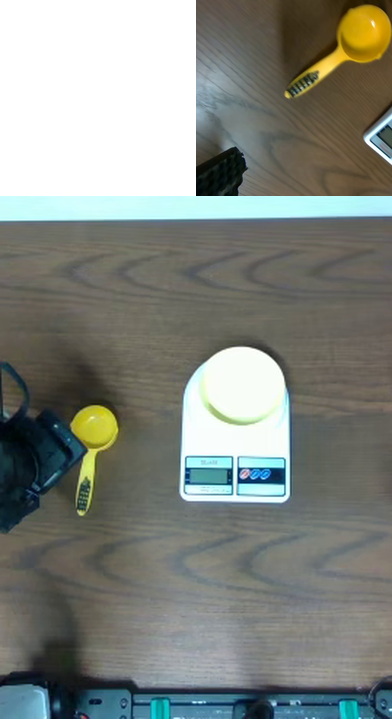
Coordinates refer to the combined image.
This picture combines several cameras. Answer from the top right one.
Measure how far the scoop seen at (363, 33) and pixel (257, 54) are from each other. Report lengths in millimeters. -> 137 millimetres
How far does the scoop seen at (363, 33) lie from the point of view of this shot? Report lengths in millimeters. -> 219 millimetres
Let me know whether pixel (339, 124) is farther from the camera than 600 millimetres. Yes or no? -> no
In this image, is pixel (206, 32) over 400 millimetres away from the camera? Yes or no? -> no
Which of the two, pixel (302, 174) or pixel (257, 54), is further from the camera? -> pixel (302, 174)
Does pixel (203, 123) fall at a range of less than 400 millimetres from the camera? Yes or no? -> yes
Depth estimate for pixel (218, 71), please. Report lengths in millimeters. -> 221 millimetres
